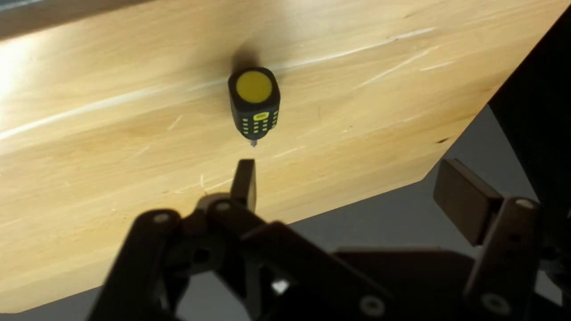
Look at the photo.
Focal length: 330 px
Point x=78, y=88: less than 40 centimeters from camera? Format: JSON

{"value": true}

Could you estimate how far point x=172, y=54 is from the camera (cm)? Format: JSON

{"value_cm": 18.5}

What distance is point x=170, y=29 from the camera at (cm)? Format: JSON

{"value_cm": 17.1}

